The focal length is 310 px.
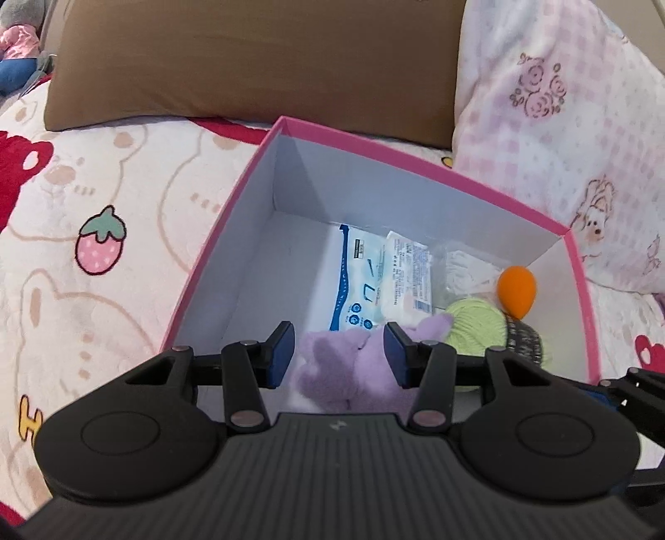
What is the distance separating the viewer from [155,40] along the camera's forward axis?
0.230 meters

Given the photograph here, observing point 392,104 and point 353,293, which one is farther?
point 392,104

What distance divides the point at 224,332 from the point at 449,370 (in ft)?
0.618

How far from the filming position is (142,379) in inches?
2.84

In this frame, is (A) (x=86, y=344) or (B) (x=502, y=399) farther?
(A) (x=86, y=344)

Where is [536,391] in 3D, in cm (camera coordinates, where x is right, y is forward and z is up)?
(5.1, 6.1, -3.4)

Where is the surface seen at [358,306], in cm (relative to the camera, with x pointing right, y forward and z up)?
(1.9, 23.9, -3.9)

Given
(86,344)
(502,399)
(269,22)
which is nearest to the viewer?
(502,399)

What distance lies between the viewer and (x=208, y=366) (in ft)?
0.277

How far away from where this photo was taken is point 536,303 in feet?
0.867

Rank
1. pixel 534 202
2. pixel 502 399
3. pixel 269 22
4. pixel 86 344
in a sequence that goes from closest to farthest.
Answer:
pixel 502 399, pixel 86 344, pixel 269 22, pixel 534 202

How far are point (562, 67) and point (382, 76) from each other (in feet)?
0.693

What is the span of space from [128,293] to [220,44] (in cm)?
25.9

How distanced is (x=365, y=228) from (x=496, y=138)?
17.5cm

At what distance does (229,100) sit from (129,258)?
0.685ft

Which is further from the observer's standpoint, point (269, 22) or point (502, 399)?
point (269, 22)

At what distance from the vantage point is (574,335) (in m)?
0.202

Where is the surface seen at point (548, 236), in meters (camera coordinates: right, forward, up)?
(0.213, 0.255, 0.020)

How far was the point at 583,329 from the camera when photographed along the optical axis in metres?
0.194

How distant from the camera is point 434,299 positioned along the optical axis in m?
0.269

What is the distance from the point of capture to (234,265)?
204mm

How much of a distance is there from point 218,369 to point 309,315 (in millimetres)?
165

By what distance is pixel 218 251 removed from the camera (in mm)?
159
